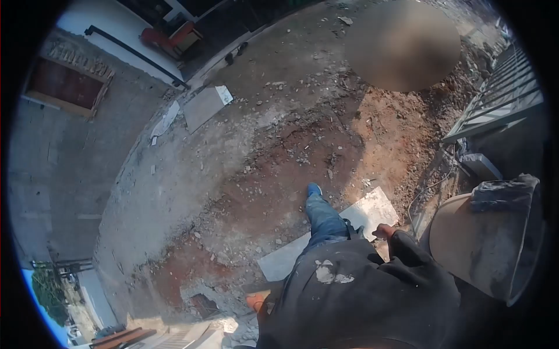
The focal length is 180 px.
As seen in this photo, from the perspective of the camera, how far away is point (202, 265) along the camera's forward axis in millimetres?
1603

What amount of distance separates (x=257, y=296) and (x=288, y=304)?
477mm

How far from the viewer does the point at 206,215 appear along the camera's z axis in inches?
61.50

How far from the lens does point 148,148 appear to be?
70.80 inches

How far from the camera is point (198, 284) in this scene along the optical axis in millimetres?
1551

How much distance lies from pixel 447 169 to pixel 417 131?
1.373 feet

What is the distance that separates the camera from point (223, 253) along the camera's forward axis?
1558 mm

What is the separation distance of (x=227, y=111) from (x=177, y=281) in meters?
2.090

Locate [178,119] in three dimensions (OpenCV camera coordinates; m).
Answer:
(-1.162, -0.679, 1.690)

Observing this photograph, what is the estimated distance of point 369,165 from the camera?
1.278 meters

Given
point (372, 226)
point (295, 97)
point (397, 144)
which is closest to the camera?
point (372, 226)

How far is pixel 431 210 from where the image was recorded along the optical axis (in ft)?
3.124

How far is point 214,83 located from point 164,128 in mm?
810

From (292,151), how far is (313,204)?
29.01 inches

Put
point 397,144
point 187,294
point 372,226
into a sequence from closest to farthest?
1. point 372,226
2. point 397,144
3. point 187,294

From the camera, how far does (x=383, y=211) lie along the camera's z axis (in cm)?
114.4

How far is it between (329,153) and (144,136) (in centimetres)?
224.7

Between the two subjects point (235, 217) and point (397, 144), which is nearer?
point (397, 144)

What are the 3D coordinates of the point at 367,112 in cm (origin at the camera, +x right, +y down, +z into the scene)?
(73.7, -57.3, 134.1)

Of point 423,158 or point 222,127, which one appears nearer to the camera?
point 423,158

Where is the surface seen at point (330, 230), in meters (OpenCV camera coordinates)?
(0.161, 0.170, 0.566)

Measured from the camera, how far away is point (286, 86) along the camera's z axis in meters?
1.445
